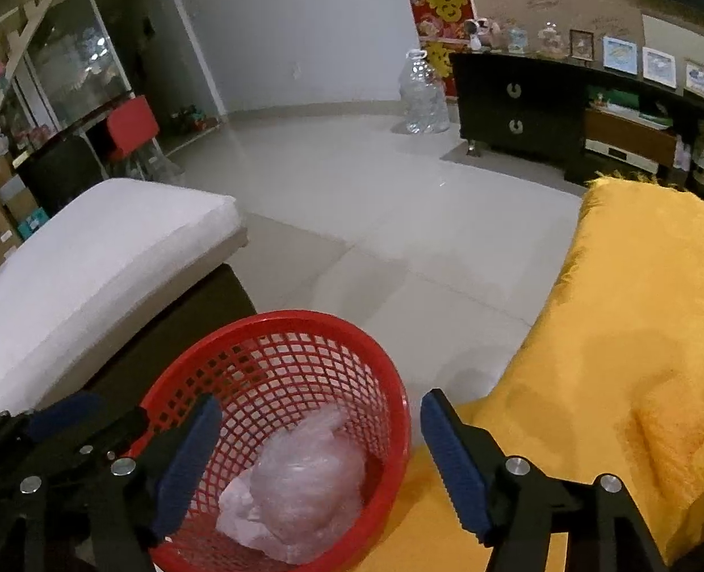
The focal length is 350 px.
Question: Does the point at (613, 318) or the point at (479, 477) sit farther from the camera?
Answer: point at (613, 318)

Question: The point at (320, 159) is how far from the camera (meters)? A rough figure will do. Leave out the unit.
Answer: 1.63

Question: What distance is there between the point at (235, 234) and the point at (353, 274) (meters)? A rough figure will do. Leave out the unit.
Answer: 0.49

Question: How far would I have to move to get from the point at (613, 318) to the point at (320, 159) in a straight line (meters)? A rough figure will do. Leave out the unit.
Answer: 1.59

